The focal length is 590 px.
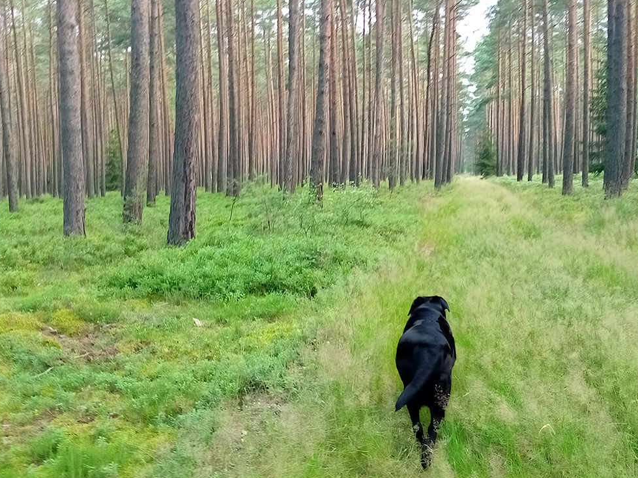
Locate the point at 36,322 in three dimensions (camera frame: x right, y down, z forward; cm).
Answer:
(-326, 96, 712)

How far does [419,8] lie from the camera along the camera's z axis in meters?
36.4

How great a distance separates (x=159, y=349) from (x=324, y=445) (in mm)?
2802

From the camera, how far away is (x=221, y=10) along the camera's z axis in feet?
93.1

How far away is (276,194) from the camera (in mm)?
14736

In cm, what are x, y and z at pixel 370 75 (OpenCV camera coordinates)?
(279, -883, 3135)

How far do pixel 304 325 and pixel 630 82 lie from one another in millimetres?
19829

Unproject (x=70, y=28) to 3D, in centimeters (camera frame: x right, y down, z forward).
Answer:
(-517, -441, 1242)

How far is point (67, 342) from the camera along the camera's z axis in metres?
6.64

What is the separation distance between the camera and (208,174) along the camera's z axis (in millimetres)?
30025

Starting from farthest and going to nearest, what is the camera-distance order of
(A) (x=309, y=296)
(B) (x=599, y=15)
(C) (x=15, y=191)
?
(B) (x=599, y=15) → (C) (x=15, y=191) → (A) (x=309, y=296)

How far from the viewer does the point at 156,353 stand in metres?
6.20

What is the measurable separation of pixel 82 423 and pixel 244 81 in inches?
1130

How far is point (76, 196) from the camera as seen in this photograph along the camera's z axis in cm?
1299

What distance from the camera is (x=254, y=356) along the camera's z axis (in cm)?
571

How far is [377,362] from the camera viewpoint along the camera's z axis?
5.12 metres

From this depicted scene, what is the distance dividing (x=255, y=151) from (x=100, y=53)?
1205 centimetres

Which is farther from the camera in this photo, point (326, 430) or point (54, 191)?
point (54, 191)

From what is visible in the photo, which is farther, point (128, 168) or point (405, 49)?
point (405, 49)

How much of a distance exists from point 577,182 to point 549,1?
354 inches

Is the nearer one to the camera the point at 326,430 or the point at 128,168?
the point at 326,430

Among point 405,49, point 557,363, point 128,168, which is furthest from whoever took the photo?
point 405,49

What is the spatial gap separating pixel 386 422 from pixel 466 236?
7.00m
